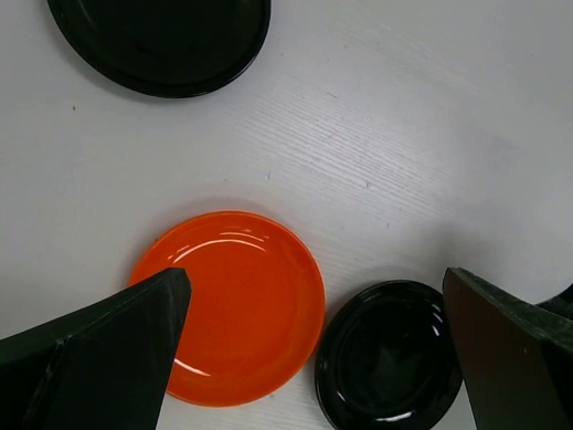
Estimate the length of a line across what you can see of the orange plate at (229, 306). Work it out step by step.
True span ≈ 15.4 cm
Edges: (200, 215), (267, 394)
Span in the image = √((267 - 200)² + (394 - 215)²) = 191 px
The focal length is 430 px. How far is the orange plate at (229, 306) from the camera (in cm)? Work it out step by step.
Distance = focal length · true span / span in the image = 430 · 15.4 / 191 = 34.7 cm
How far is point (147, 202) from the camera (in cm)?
32.3
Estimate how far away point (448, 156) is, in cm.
40.8
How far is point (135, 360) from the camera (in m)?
0.111
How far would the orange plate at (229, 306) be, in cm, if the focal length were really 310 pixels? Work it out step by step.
Distance = focal length · true span / span in the image = 310 · 15.4 / 191 = 25.0 cm
